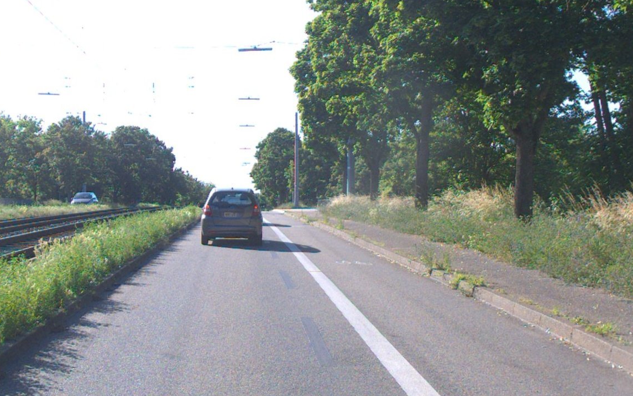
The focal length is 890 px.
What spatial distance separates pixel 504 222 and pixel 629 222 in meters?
7.58

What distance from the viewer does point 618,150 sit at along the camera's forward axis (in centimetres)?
2672

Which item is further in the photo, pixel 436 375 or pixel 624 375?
pixel 624 375

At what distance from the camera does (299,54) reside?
4564 cm

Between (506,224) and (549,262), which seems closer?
(549,262)

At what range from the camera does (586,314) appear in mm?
9828

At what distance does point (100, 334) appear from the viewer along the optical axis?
911cm

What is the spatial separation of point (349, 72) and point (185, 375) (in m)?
28.3

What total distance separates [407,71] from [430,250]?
4.72 metres

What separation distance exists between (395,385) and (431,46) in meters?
15.2

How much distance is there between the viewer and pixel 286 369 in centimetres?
748

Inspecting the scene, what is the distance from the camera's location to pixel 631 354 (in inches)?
329

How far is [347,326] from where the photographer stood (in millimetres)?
9939

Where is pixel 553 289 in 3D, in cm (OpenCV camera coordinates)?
(332, 122, 1278)

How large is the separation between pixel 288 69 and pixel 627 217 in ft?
105

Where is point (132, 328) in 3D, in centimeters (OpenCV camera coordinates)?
(-198, 133, 951)

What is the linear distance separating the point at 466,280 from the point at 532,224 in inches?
210

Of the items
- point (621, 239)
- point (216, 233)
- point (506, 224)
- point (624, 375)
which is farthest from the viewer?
point (216, 233)

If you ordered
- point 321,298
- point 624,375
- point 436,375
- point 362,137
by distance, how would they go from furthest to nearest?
point 362,137, point 321,298, point 624,375, point 436,375

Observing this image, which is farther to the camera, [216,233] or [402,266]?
[216,233]

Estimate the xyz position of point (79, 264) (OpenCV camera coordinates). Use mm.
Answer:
(-3120, 839, 11627)

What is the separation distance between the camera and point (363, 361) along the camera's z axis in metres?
7.95

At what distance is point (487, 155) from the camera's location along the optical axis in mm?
46002
